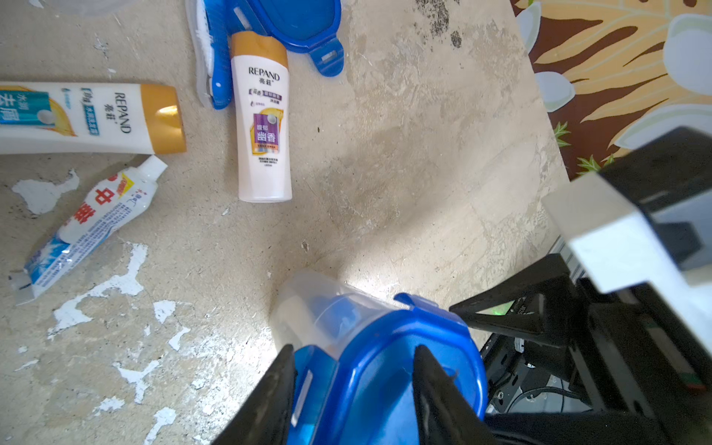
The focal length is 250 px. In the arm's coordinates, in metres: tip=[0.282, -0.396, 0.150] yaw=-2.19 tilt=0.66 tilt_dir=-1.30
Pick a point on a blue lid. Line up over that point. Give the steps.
Blue lid: pixel (354, 393)
Spot straight below the gripper: (354, 361)
Gap right in the picture ≈ -0.005 m
Gap up in the picture ≈ -0.006 m
Picture right, in the arm's axes = (cos(yaw), sin(yaw)) = (cos(-2.19), sin(-2.19)) = (-0.580, -0.814)
Picture up, in the arm's axes = (-sin(yaw), cos(yaw)) = (0.814, -0.580)
Move = gap right × picture right + gap up × picture up = -0.005 × (-0.580, -0.814) + (-0.006) × (0.814, -0.580) = (-0.002, 0.008) m
Goal = tip + move = (0.282, -0.396) + (-0.002, 0.008) = (0.280, -0.388) m
Distance to move = √((-0.002)² + 0.008²) = 0.008 m
Lined up before the move (within 0.02 m)? 0.008 < 0.02, so yes
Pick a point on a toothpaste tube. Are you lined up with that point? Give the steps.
Toothpaste tube: pixel (119, 198)
Spot straight below the gripper: (354, 361)
Gap right in the picture ≈ -0.108 m
Gap up in the picture ≈ 0.067 m
Picture right, in the arm's axes = (cos(yaw), sin(yaw)) = (cos(-2.19), sin(-2.19)) = (-0.580, -0.814)
Picture up, in the arm's axes = (-sin(yaw), cos(yaw)) = (0.814, -0.580)
Move = gap right × picture right + gap up × picture up = -0.108 × (-0.580, -0.814) + 0.067 × (0.814, -0.580) = (0.117, 0.049) m
Goal = tip + move = (0.282, -0.396) + (0.117, 0.049) = (0.399, -0.347) m
Distance to move = √(0.117² + 0.049²) = 0.127 m
Lined up (within 0.02 m)? 0.127 ≥ 0.02, so no
